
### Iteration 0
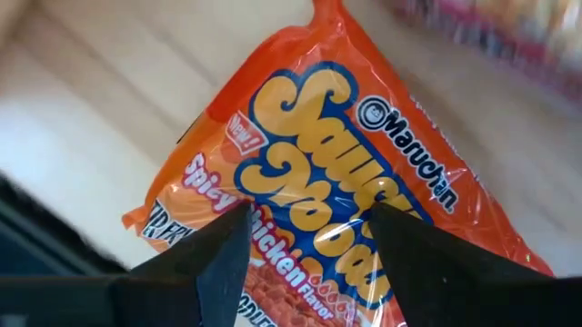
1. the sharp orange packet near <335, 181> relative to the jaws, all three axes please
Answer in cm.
right by 0.4 centimeters, up by 1.5 centimeters and back by 0.5 centimeters

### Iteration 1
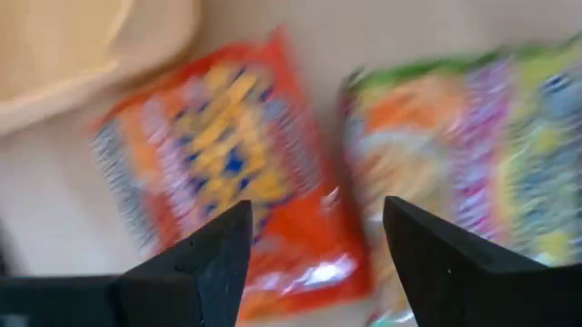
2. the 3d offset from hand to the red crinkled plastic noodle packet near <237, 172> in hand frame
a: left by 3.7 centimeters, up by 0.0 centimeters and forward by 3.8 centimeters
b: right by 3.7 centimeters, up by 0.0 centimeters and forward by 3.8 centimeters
a: left by 3.7 centimeters, up by 0.0 centimeters and forward by 3.8 centimeters
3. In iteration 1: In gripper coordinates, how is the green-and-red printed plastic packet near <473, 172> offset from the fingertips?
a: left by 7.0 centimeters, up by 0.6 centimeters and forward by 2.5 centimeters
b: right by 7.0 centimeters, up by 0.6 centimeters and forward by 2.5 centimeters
b: right by 7.0 centimeters, up by 0.6 centimeters and forward by 2.5 centimeters

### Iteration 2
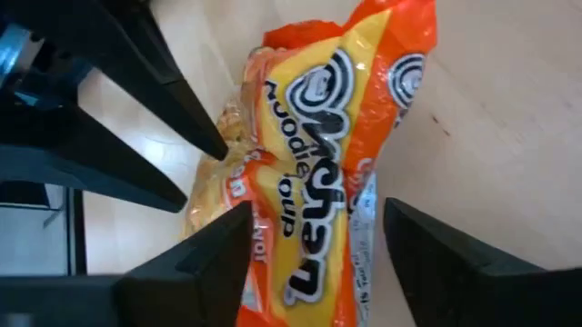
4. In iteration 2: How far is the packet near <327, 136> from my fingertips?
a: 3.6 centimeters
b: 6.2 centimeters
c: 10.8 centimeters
a: 3.6 centimeters
